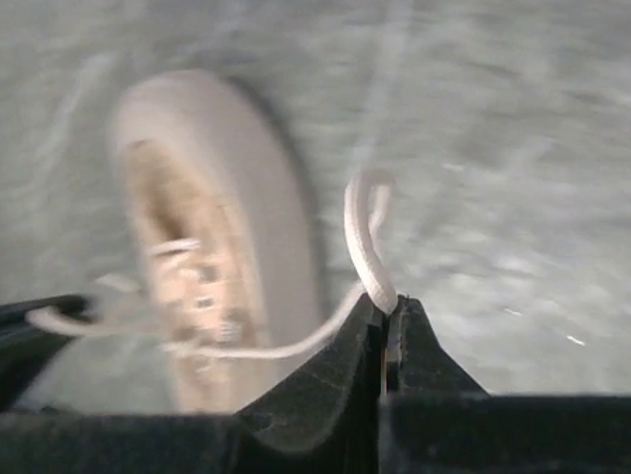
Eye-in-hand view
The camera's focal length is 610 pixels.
The z-distance from the camera to the surface at (233, 455) is 3.8 cm.
The surface at (24, 86) sits 49.1 cm from the camera.
The surface at (267, 144) appears at a camera distance of 32.5 cm.
The segment joining the surface at (314, 145) and the surface at (233, 455) has a length of 29.4 cm.
The surface at (603, 391) is at a depth of 25.7 cm.
